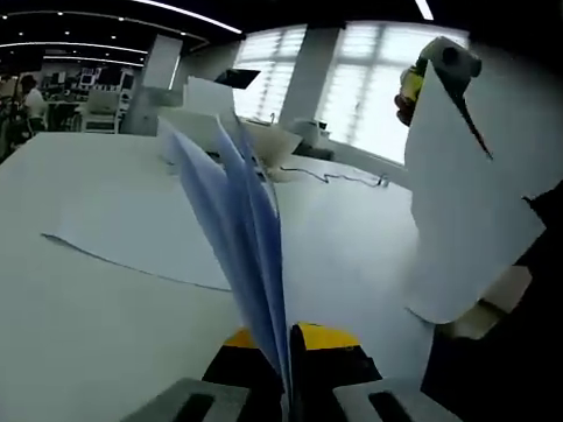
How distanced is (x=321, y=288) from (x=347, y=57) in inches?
128.91

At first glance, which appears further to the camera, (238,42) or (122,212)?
(238,42)

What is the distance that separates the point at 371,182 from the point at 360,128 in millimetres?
1546

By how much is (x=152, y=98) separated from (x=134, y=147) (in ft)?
2.52

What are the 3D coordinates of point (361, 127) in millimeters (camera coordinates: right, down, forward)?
(938, -973, 2645)

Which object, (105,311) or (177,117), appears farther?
(177,117)

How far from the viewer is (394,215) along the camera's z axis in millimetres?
754

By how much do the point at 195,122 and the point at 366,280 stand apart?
502 mm

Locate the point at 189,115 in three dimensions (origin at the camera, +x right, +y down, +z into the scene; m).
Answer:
(-0.217, -0.222, 0.517)

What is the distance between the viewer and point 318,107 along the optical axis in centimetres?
298.8

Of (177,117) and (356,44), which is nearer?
(177,117)

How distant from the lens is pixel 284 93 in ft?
11.04

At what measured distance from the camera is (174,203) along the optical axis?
38.3 centimetres

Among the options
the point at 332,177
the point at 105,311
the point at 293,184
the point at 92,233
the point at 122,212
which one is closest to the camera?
the point at 105,311

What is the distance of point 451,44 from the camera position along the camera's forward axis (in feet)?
0.66

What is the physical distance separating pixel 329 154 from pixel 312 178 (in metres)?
2.04

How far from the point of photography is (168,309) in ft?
0.58

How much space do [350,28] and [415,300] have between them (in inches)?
139.47

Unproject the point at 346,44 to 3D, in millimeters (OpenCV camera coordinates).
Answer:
(861, -2213, 2642)

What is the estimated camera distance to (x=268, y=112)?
12.001ft

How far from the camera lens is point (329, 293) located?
0.870 ft

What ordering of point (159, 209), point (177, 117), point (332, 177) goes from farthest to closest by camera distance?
point (332, 177) → point (177, 117) → point (159, 209)

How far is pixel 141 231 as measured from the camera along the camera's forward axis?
273mm
